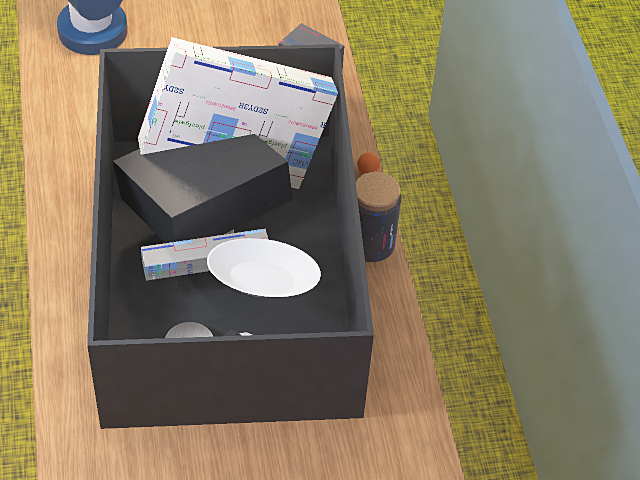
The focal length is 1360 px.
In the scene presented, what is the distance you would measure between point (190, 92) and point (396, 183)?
36.2 centimetres

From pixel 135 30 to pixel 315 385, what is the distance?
937 millimetres

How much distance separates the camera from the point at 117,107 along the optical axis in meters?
2.356

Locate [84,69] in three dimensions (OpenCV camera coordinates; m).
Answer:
(-0.441, -0.319, 2.539)

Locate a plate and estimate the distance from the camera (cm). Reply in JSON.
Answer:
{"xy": [263, 267], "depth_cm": 207.4}

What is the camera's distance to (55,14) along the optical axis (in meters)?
2.632

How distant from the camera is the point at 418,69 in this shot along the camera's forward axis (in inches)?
137.50

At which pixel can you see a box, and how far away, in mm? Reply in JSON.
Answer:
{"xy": [204, 186], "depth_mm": 2132}

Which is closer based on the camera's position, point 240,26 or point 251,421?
point 251,421

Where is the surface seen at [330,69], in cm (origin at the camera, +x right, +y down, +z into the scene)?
(1.8, -29.2, 232.3)

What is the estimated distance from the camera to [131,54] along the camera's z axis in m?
2.263

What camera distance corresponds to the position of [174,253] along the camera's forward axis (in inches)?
82.27

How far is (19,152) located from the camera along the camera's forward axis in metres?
3.254

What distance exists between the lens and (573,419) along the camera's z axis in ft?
8.134

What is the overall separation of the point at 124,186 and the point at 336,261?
37.2 cm

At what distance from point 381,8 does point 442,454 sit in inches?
72.76

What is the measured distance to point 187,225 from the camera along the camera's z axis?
6.914 feet

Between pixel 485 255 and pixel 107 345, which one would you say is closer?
pixel 107 345

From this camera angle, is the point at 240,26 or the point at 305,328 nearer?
the point at 305,328
